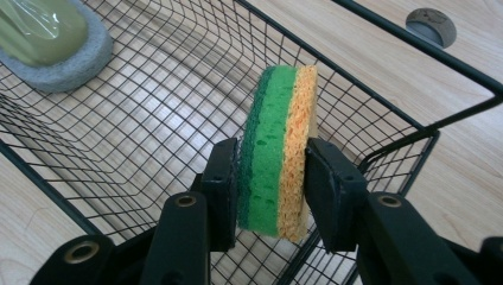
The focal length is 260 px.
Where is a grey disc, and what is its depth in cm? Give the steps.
Position in the image: (431, 24)
Edges: (409, 14), (456, 37)
Apparent size = sqrt((456 - 409)^2 + (37 - 14)^2) = 52 px
Physical size ≈ 4.9 cm
Distance = focal length * physical size / apparent size = 260 * 4.9 / 52 = 24.5 cm
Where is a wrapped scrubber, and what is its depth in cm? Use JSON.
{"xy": [50, 40], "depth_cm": 18.9}
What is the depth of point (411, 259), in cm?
5.1
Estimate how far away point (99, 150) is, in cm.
20.2
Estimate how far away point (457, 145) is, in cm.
21.4
